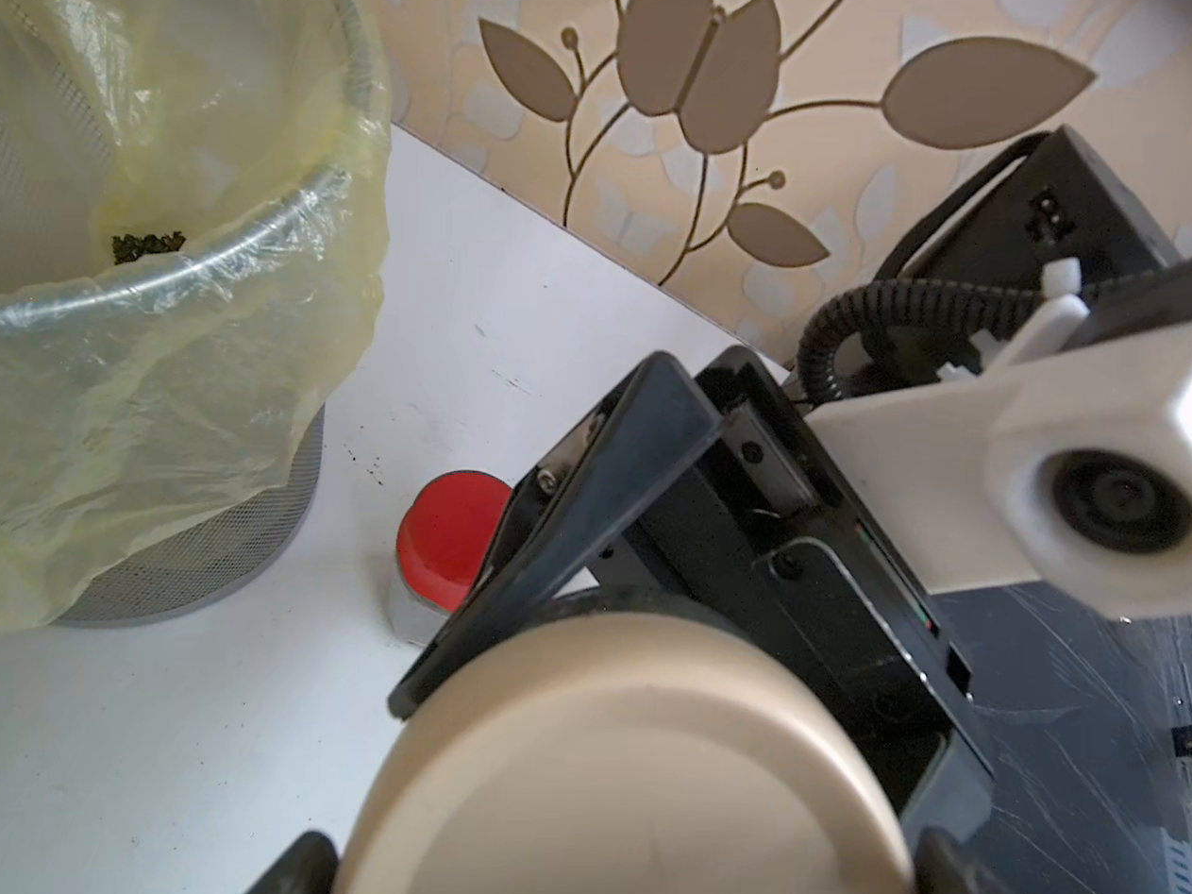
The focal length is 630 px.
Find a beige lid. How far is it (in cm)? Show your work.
Position in the image: (625, 853)
Endpoints: (349, 843), (905, 843)
Span in the image = 905 - 349 = 556 px
Real span ≈ 7.2 cm
Depth = focal length * real span / span in the image = 630 * 7.2 / 556 = 8.2 cm
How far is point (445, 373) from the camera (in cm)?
52.9
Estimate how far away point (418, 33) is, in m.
0.628
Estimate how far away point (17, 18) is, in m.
0.278
